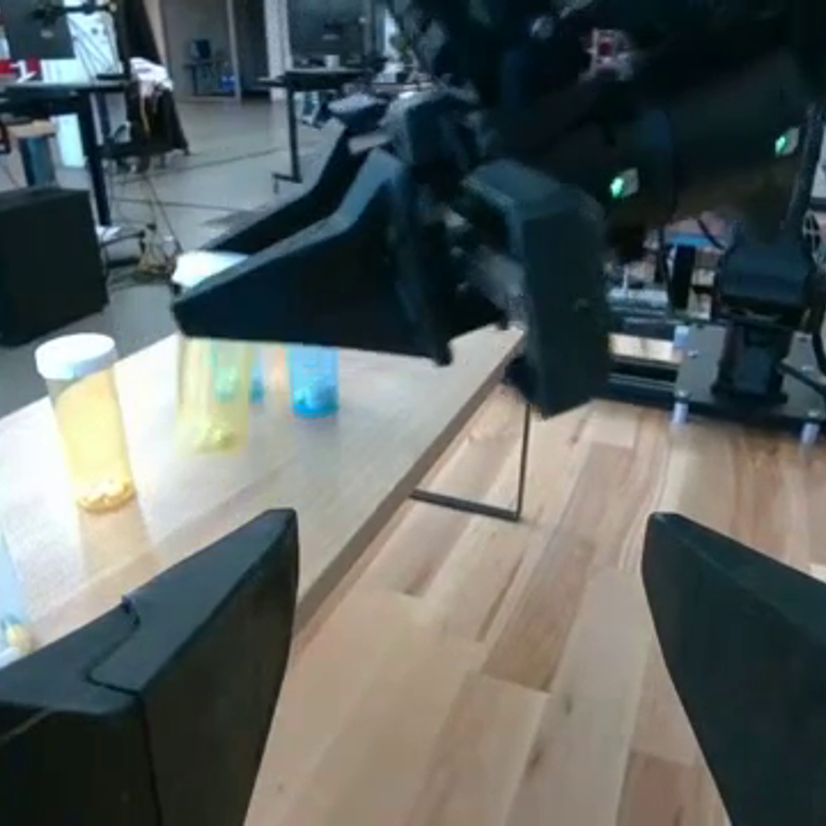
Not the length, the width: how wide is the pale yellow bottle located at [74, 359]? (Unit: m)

Approx. 0.021 metres.

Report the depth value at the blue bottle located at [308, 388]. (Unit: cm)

Approx. 34.9 centimetres.

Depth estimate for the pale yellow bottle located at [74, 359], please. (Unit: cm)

Approx. 26.1 centimetres.

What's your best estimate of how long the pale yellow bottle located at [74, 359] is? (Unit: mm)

Approx. 66 millimetres.

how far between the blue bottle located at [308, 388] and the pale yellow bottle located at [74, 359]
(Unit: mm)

Approx. 112 millimetres.

